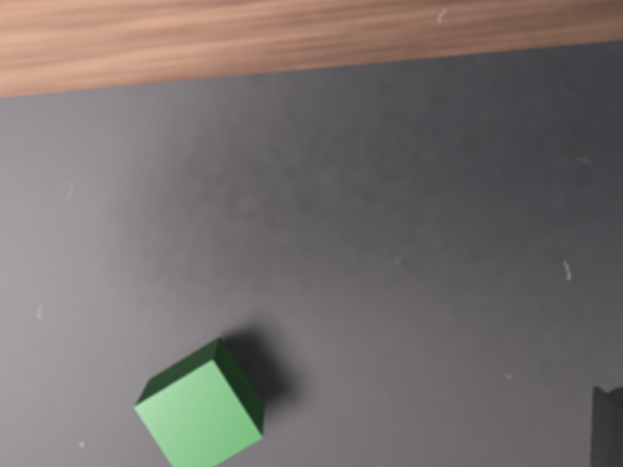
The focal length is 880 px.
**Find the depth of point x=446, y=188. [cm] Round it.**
Estimated at 22 centimeters.

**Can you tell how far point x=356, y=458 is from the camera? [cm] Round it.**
23 centimeters or so.

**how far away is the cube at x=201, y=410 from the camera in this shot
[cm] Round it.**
About 20 centimeters.

